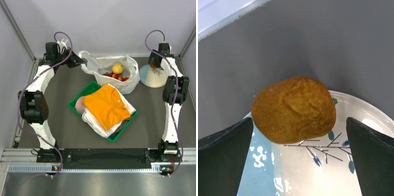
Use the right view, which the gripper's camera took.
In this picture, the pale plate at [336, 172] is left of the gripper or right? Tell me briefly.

Relative to the gripper, the pale plate at [336, 172] is on the right.

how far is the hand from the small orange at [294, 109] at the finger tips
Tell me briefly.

From the end effector fingertips to the small orange at [294, 109] it is 4.0 cm.

